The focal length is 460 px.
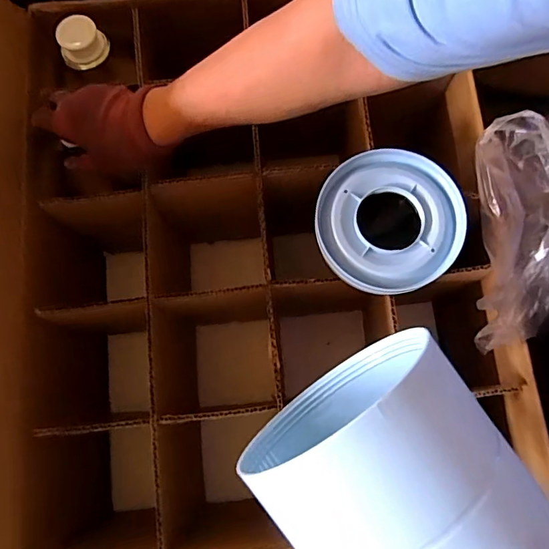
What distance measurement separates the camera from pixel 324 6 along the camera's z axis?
0.297m

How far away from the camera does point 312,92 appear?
0.337 meters

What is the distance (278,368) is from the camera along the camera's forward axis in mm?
420

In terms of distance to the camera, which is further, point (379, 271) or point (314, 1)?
point (379, 271)

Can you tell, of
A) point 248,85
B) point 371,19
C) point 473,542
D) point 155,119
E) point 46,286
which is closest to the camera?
point 473,542

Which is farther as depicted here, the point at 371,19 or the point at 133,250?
the point at 133,250

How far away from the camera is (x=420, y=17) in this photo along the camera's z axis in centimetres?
25.1

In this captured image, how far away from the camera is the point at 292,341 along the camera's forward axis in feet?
1.994

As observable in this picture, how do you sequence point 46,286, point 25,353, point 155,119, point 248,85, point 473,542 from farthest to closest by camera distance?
point 46,286, point 25,353, point 155,119, point 248,85, point 473,542

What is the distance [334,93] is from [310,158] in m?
0.341

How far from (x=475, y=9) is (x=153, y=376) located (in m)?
0.366

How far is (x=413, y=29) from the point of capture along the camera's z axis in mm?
258

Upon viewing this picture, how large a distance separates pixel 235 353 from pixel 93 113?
1.254 feet

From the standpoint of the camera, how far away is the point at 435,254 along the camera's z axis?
1.336 ft

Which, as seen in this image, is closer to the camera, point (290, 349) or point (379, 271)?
point (379, 271)

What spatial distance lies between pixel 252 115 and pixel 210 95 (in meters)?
0.037

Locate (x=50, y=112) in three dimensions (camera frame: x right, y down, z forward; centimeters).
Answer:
(-21.1, -15.3, 43.0)

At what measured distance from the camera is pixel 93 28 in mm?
482

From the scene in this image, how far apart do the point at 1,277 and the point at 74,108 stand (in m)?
0.222

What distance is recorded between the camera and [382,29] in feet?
0.880

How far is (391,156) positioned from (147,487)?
477 mm

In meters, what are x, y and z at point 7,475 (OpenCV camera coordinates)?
(-0.266, 0.199, 0.452)

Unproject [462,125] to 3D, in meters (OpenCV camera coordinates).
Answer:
(0.200, -0.159, 0.484)
